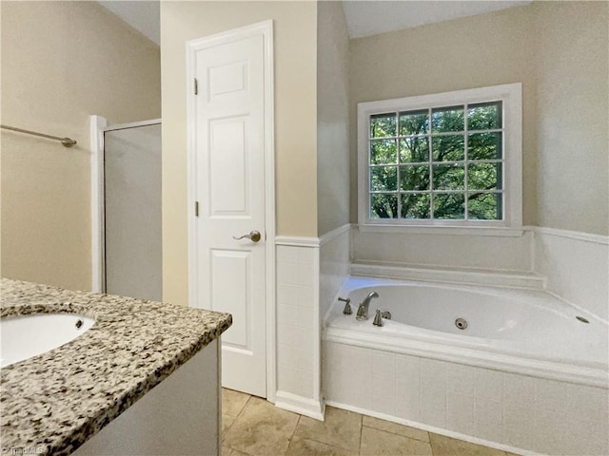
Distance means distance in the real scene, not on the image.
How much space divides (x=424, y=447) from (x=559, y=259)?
149 centimetres

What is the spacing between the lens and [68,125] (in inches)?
76.0

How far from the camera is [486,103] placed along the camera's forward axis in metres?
2.16

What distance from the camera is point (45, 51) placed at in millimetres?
1789

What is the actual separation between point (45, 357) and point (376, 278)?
214 cm

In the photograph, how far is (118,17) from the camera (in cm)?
222

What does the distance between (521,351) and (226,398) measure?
1.53m

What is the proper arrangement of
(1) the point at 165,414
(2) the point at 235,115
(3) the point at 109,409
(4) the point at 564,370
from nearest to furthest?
(3) the point at 109,409
(1) the point at 165,414
(4) the point at 564,370
(2) the point at 235,115

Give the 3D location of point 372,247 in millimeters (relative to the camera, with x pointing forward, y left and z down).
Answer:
(2428, -611, 175)

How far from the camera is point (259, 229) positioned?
1519mm

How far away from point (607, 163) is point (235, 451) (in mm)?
2337

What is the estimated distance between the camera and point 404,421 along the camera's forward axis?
1.38 meters

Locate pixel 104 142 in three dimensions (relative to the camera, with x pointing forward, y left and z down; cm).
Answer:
(209, 155, -67)

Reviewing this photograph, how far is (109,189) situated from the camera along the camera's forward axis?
6.91 feet

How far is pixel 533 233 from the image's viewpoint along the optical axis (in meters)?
2.04

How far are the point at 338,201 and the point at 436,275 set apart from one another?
3.38ft

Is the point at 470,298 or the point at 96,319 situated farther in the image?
the point at 470,298

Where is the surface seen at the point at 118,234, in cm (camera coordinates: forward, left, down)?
(210, 145, 5)

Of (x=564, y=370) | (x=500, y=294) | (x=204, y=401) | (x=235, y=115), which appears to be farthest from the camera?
(x=500, y=294)

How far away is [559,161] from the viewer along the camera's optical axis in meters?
1.74

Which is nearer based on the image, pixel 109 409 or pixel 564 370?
pixel 109 409

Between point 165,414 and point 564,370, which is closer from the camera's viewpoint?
point 165,414

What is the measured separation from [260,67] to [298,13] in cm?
32
